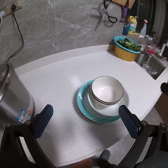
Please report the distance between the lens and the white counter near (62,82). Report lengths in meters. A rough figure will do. 0.42 m
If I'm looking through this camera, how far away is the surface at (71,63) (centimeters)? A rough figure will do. 55 cm
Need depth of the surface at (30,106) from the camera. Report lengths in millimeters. 227 mm
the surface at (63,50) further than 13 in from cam yes
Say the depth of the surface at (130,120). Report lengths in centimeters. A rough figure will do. 7 cm
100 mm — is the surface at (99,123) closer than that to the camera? no
